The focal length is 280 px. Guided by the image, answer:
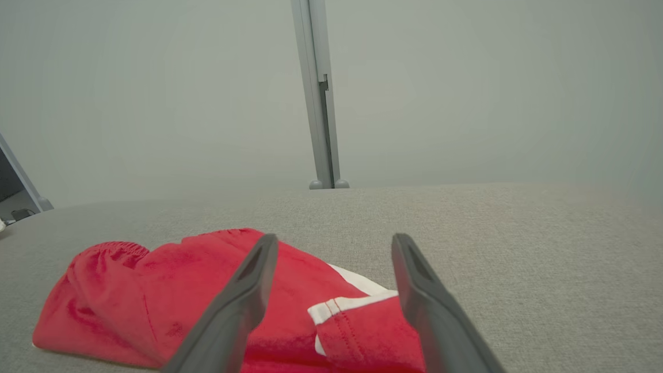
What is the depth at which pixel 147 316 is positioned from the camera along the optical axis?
17.2 centimetres

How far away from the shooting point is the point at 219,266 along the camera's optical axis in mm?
216

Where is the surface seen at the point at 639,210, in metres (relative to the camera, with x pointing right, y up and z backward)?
(0.372, -0.028, -0.330)

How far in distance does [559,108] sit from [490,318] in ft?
2.101

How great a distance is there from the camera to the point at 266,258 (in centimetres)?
9.0

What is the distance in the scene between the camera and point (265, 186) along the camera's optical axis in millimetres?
826

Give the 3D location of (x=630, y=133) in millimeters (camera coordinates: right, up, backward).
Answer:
(679, 122, -637)

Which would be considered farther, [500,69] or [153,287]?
[500,69]

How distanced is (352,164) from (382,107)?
162mm

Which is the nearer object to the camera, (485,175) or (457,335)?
(457,335)

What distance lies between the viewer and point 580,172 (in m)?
0.690

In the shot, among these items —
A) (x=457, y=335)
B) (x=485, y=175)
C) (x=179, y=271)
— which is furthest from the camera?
(x=485, y=175)

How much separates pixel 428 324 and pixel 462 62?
26.98 inches

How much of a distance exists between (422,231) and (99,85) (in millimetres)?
902

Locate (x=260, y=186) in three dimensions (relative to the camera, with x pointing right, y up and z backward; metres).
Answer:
(-0.206, -0.001, -0.822)

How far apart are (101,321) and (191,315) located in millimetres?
101

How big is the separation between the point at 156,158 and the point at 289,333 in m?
0.852

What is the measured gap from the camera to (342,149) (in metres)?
0.758

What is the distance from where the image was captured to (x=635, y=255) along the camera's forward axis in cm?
25.7

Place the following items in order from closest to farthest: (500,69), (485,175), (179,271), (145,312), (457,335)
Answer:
(457,335)
(145,312)
(179,271)
(500,69)
(485,175)

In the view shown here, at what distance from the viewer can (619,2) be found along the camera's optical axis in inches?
21.50

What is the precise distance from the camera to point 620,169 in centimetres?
67.3
